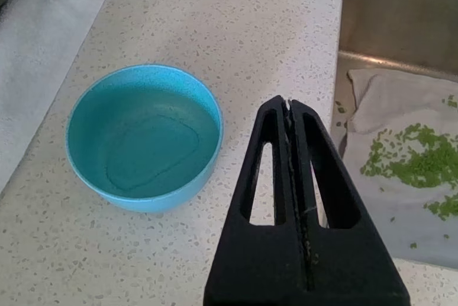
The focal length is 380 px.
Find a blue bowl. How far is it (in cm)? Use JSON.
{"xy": [142, 138], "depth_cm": 31.6}
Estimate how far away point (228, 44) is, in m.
0.384
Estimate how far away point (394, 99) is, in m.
0.615
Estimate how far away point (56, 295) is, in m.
0.279
